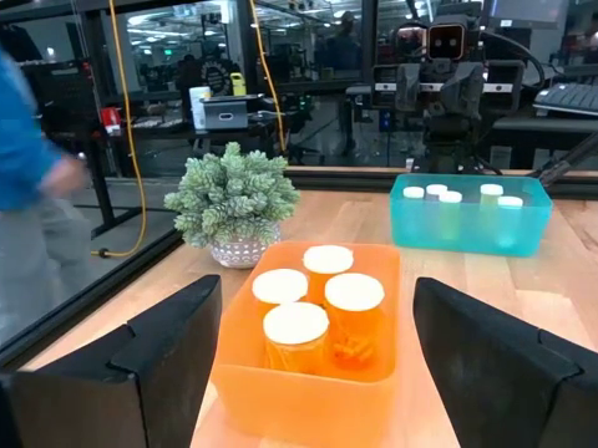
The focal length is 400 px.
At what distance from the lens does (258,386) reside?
0.249 metres

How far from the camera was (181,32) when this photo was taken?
337.0 centimetres

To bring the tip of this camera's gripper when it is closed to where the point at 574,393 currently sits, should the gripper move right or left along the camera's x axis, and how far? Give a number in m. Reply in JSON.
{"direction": "right", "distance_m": 0.032}

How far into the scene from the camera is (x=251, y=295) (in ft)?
1.100

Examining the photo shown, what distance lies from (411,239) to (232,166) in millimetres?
246

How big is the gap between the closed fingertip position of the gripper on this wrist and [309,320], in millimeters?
183

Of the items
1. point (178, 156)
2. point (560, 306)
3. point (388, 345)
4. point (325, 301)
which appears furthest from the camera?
point (178, 156)

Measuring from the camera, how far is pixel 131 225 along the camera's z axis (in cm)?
314.6

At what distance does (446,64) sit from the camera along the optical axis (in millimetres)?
532

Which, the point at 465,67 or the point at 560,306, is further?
the point at 465,67

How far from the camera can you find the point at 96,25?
3355mm

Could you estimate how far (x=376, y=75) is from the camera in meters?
0.572

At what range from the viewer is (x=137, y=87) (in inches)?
137.60

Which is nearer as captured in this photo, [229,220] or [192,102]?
[229,220]

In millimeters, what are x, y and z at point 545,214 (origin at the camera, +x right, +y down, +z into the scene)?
(276, -10, 461)

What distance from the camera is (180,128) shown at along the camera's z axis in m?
2.180

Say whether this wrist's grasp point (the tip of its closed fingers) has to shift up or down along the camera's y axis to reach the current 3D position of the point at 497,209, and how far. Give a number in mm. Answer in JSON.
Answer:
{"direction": "up", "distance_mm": 37}

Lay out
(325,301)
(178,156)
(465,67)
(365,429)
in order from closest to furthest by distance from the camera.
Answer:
(365,429) < (325,301) < (465,67) < (178,156)

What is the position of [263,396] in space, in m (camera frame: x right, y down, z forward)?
(-0.023, 0.110, 0.254)

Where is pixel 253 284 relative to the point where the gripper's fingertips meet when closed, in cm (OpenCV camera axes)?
(-4.4, 3.0, 22.5)

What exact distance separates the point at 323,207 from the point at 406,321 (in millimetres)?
352

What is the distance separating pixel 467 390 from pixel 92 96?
264.9 centimetres

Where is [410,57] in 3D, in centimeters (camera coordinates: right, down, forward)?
(15.6, -23.4, 57.4)

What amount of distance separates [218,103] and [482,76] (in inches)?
69.56

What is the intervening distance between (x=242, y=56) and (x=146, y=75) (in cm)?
121.3

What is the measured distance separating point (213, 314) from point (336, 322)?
0.229 metres

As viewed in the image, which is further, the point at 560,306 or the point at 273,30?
the point at 273,30
